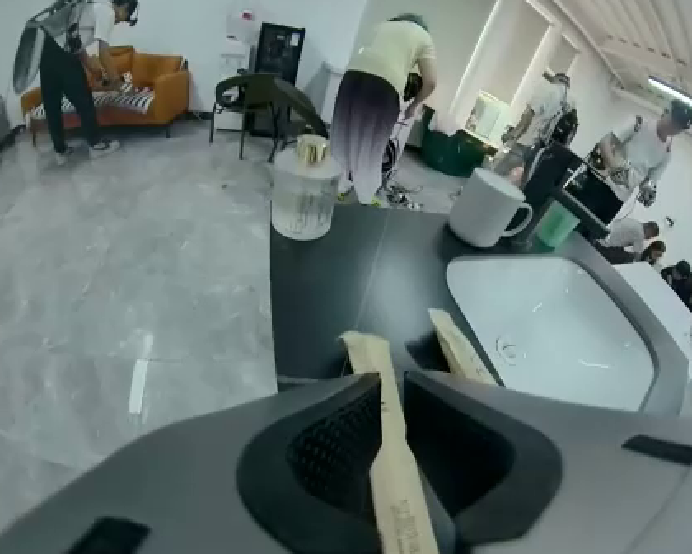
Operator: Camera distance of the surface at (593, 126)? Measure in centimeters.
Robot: Maybe 275.7 cm.
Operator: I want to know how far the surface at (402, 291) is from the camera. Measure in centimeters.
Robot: Maybe 23.7 cm.
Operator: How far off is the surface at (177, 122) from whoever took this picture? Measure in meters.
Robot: Somewhere near 2.019 m.
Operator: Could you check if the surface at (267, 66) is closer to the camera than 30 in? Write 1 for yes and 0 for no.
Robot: 0
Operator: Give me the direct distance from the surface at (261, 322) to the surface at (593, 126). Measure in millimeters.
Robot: Around 6023 mm, point to point.
